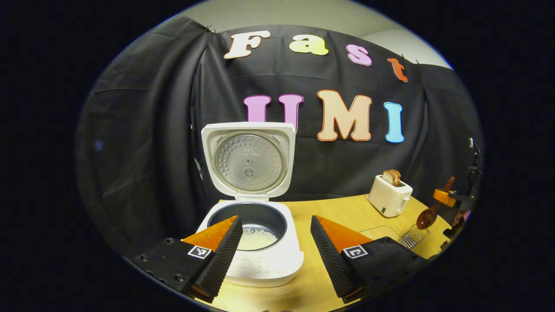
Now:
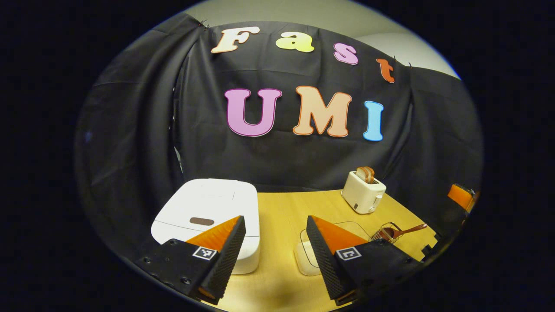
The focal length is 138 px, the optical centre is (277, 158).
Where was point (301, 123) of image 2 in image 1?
[325, 129]
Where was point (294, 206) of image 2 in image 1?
[322, 214]
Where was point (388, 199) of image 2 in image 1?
[414, 201]
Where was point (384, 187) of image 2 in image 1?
[411, 189]
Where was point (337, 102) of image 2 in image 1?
[358, 105]
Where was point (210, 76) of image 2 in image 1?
[226, 83]
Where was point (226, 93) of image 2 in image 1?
[245, 100]
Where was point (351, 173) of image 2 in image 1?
[377, 177]
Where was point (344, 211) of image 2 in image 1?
[371, 215]
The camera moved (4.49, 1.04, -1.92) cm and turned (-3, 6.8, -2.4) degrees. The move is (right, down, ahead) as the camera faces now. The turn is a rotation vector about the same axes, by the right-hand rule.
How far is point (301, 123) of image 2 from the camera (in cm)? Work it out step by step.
In image 1: (325, 129)
Lens distortion: too large to triangulate
Estimated depth ≈ 65.9 cm
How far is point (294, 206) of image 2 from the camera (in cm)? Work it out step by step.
In image 1: (322, 214)
Lens distortion: too large to triangulate
Estimated depth ≈ 58.2 cm
